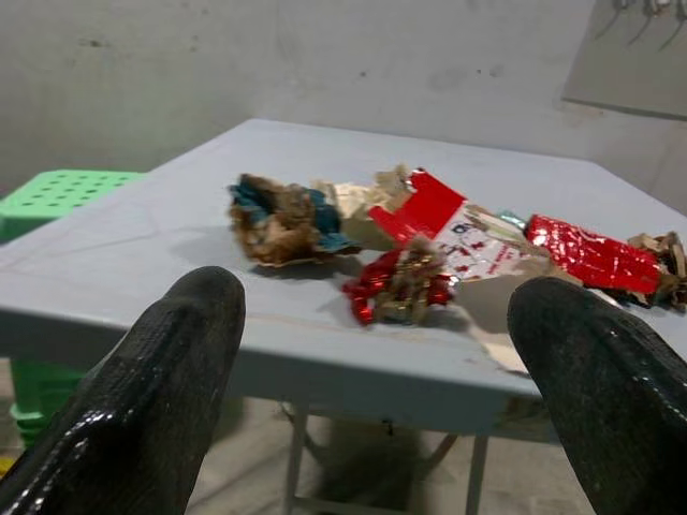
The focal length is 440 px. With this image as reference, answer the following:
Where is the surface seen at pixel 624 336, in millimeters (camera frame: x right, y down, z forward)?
(44, 13, 69)

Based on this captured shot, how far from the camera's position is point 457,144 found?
0.939 meters

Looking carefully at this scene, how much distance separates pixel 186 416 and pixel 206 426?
0.012 meters

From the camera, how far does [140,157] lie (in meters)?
0.980

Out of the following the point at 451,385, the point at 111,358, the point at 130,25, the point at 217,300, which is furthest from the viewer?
the point at 130,25

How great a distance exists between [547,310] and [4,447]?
3.944ft

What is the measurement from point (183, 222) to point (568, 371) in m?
0.387

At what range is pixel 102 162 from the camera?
990 mm

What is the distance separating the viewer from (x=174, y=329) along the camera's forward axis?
0.227 ft

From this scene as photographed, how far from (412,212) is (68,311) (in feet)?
0.880

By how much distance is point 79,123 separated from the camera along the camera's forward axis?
0.954 m

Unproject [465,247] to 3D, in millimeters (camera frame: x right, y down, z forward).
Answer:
(100, -9, 371)

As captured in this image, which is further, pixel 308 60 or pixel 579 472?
pixel 308 60

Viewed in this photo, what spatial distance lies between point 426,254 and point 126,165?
91.8cm

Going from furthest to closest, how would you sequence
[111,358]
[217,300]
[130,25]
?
[130,25]
[217,300]
[111,358]

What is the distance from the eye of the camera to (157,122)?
37.27 inches

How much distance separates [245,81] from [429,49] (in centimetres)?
38.9

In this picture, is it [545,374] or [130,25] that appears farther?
[130,25]

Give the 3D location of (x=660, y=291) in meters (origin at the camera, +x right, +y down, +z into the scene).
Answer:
(0.274, 0.030, 0.379)

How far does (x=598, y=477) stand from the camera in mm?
73

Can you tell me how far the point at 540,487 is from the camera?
1029 mm

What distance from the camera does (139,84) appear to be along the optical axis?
3.001 feet

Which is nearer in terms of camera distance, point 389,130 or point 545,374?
point 545,374
